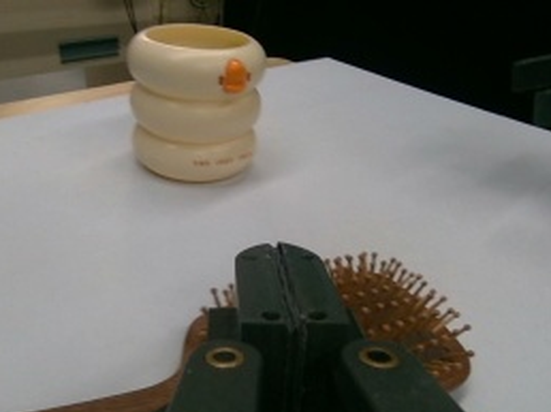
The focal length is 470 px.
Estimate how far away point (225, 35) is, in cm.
36.4
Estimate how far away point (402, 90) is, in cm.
59.8
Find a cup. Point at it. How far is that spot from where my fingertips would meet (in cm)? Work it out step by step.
Where the fingertips would meet: pixel (266, 287), depth ≈ 11.4 cm
Cup: pixel (197, 65), depth ≈ 30.8 cm
Forward = object depth - fingertip depth = 30.8 - 11.4 = 19.4 cm
Right of the fingertips ≈ -2.9 cm
Down from the fingertips ≈ -13.5 cm
Total distance = √(forward² + right² + down²) = √(19.4² + (-2.9)² + (-13.5)²) = 23.8 cm
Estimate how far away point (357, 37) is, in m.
1.12
